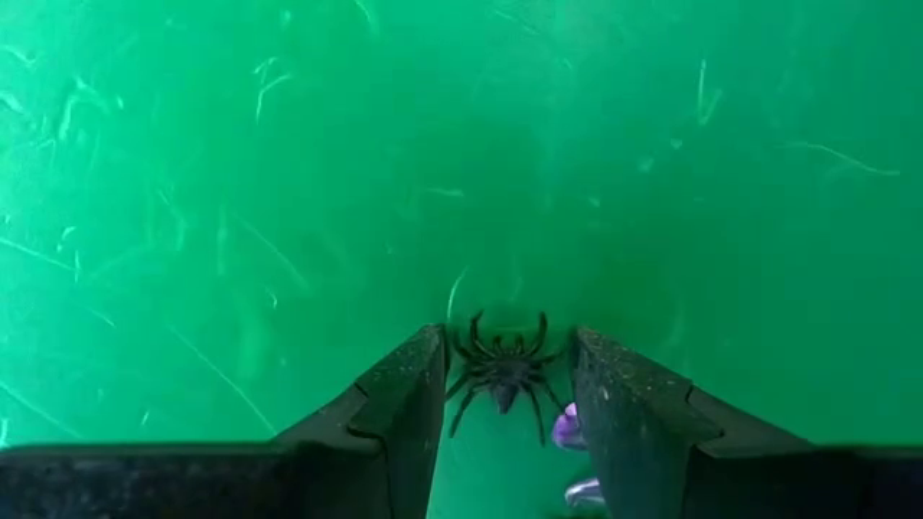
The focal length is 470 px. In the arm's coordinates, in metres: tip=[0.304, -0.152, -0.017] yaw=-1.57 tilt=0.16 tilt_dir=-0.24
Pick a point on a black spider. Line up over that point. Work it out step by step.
Black spider: pixel (502, 371)
Where the gripper would land: (508, 345)
Offset right in the picture ≈ -0.002 m
Offset up in the picture ≈ -0.004 m
Picture right, in the arm's axes = (cos(yaw), sin(yaw)) = (cos(-1.57), sin(-1.57)) = (0.001, -1.000)
Picture up, in the arm's axes = (-sin(yaw), cos(yaw)) = (1.000, 0.001)
Move = offset right * picture right + offset up * picture up = -0.002 * (0.001, -1.000) + (-0.004) * (1.000, 0.001) = (-0.004, 0.002) m
New position = tip + move = (0.304, -0.152) + (-0.004, 0.002) = (0.300, -0.150) m
Distance to move = sqrt((-0.004)^2 + 0.002^2) = 0.004 m
Lined up before the move (within 0.02 m)? 0.004 < 0.02, so yes
